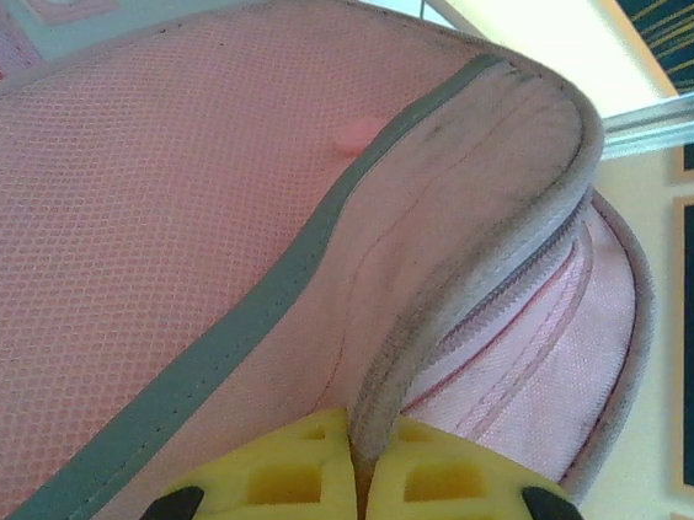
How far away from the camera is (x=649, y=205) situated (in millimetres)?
596

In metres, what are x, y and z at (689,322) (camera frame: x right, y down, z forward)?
(0.381, 0.070, 0.539)

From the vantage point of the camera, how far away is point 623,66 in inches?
20.73

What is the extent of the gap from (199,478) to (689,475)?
613mm

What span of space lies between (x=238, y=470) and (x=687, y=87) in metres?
0.67

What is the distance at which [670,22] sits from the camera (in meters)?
0.46

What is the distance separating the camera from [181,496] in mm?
63

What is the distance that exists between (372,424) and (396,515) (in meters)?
0.02

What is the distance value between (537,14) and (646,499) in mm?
522

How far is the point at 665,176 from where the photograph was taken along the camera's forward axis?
1.937 feet

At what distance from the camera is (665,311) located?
558mm

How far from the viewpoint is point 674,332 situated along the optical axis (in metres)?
0.55

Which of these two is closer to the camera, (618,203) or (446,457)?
(446,457)

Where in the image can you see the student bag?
[138, 232]

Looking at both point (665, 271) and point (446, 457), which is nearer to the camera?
point (446, 457)

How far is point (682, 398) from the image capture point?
0.53 meters

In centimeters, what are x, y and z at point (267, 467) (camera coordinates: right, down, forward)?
(-1.2, 3.0, 7.0)

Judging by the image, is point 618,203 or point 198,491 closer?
point 198,491
